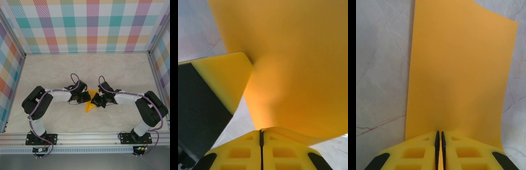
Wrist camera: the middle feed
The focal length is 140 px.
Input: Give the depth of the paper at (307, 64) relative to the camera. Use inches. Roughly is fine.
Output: 3
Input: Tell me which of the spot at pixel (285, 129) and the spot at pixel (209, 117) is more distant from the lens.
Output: spot at pixel (285, 129)
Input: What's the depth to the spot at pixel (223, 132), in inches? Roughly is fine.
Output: 9
